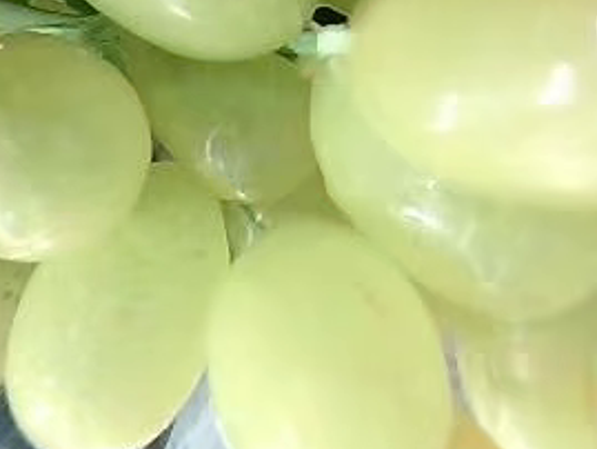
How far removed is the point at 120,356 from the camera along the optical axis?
8.5 cm

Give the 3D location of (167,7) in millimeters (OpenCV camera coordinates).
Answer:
(-12, -19, 61)

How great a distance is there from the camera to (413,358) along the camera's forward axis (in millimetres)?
73

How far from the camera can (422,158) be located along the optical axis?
6.1 cm

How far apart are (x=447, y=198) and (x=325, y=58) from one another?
0.060 ft

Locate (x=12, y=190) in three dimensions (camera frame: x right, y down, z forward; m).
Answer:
(-0.028, -0.003, 0.069)

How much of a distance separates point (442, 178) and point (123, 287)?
1.65 inches

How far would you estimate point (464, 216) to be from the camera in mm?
67

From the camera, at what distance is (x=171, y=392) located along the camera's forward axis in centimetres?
9.1

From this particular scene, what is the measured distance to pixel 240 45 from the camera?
0.065 m

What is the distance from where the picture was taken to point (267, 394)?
0.070 m

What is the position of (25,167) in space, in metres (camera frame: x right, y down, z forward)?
(-0.027, -0.006, 0.069)

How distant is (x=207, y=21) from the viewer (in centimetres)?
6.2

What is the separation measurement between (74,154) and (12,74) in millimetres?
10

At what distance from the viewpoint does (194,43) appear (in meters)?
0.065
